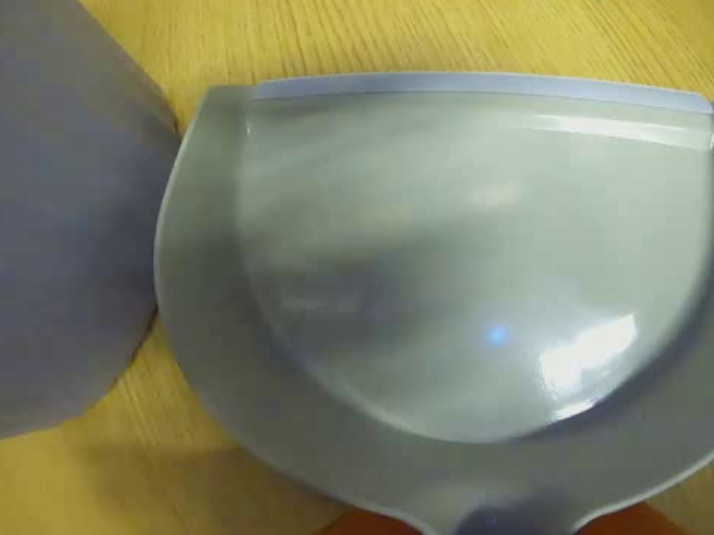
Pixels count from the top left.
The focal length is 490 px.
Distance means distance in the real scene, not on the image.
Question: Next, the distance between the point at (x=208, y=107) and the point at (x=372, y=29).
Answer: 9.3 centimeters.

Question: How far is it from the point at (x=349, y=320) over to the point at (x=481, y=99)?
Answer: 10.1 centimeters.

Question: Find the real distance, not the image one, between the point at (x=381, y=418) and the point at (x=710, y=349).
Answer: 11.4 centimeters.

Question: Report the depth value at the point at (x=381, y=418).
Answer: 15.3 centimeters.

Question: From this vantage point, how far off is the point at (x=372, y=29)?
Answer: 20.7 centimeters.

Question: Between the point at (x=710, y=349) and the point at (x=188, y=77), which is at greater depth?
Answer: The point at (x=188, y=77).

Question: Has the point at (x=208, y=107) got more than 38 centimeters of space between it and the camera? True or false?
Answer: False.

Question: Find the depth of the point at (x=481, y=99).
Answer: 16.1 centimeters.

